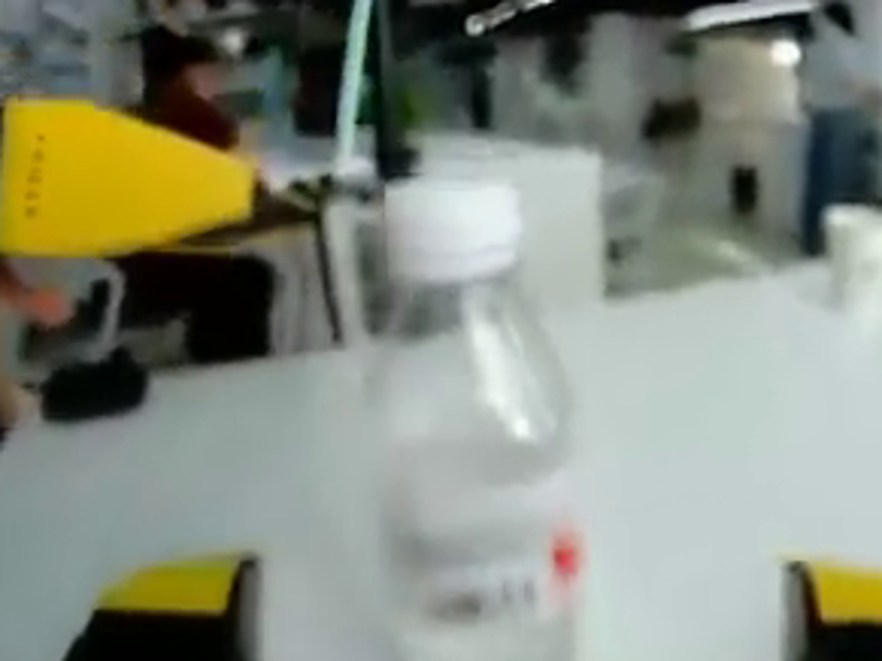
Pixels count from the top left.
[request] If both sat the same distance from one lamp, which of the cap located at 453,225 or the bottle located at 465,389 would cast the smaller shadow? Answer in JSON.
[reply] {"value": "the cap"}
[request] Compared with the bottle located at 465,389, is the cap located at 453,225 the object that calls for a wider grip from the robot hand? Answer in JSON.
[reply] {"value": "no"}
